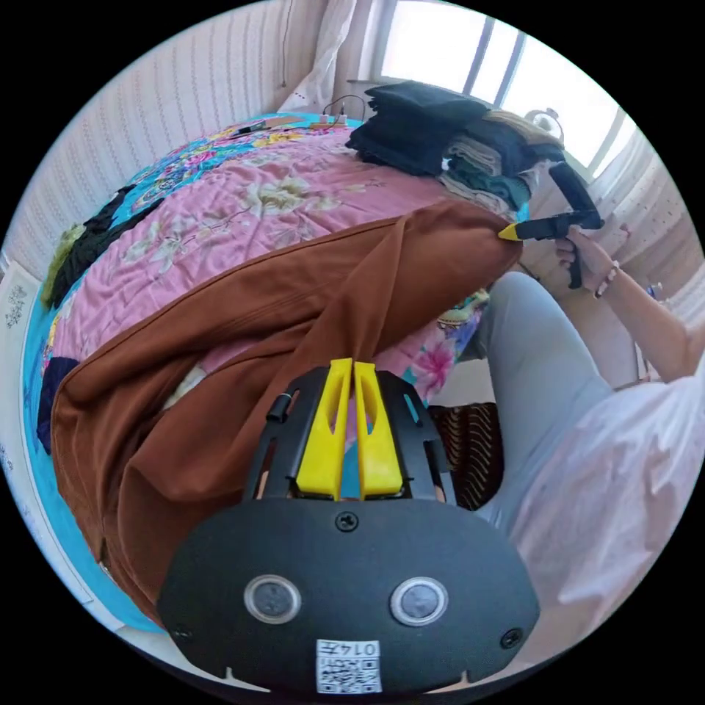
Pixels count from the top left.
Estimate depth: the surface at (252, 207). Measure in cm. ~35.6cm
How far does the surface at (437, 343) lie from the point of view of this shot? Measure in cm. ~31.6cm
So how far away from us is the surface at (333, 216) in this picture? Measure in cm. ~34.6cm
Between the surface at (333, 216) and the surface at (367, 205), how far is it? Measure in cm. ~8.6cm
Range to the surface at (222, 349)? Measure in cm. ~23.8cm
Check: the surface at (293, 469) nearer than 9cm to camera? Yes
